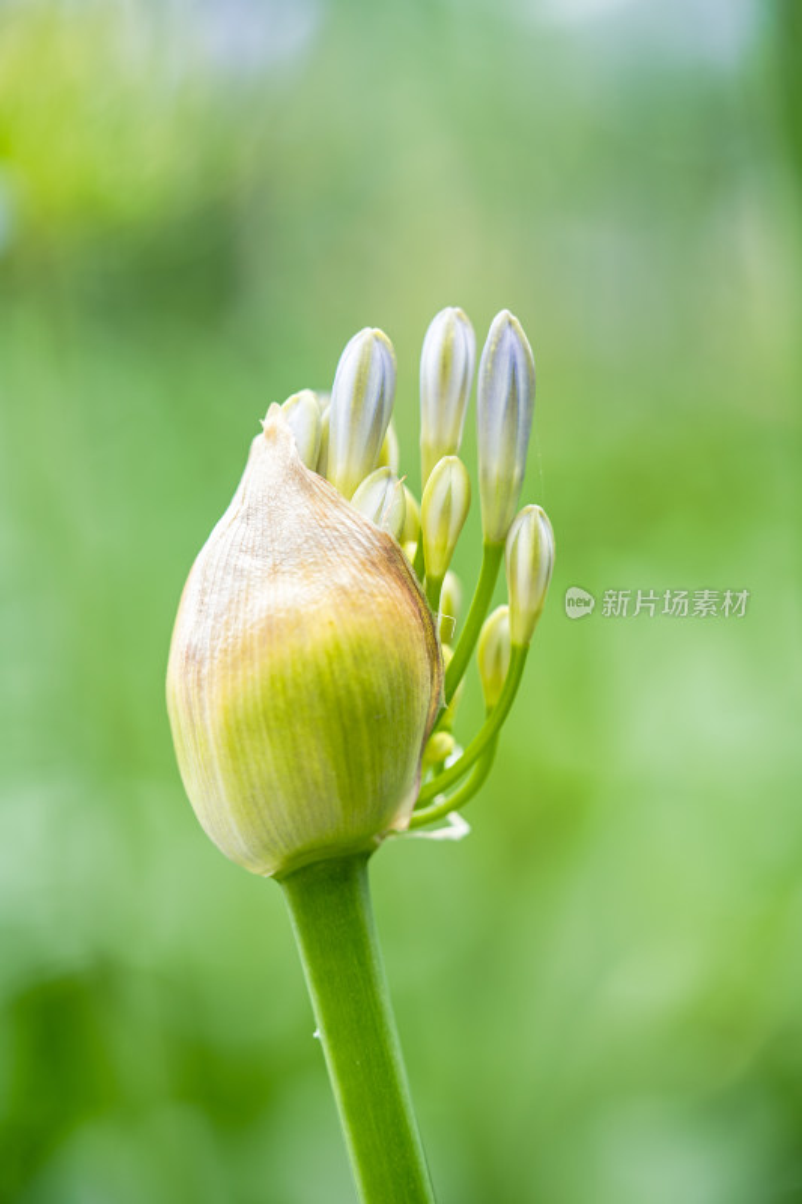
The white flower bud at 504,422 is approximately 0.6cm in width.
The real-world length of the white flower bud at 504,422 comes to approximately 2.7cm.
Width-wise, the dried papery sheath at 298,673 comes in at 2.8cm.
